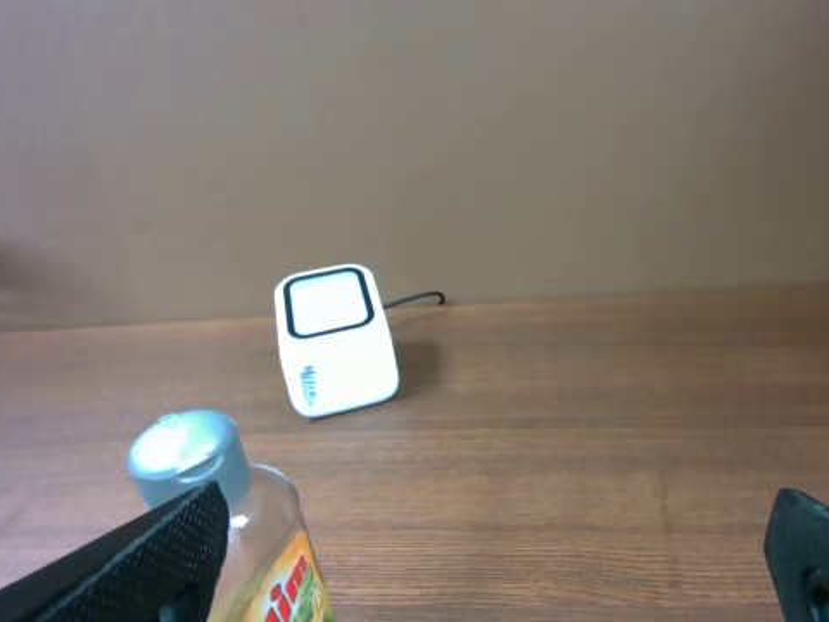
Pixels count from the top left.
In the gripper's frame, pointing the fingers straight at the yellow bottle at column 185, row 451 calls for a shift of 9.4 centimetres left and 3.8 centimetres down.
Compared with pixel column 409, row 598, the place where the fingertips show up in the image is higher.
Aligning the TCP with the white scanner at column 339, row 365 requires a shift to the left.
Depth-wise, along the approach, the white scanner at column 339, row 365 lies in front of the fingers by 31.8 centimetres.
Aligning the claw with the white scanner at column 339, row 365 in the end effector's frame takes 12.9 centimetres left and 15.6 centimetres down.
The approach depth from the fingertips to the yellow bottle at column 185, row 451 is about 6.2 centimetres.
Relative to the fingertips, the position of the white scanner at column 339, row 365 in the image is higher.
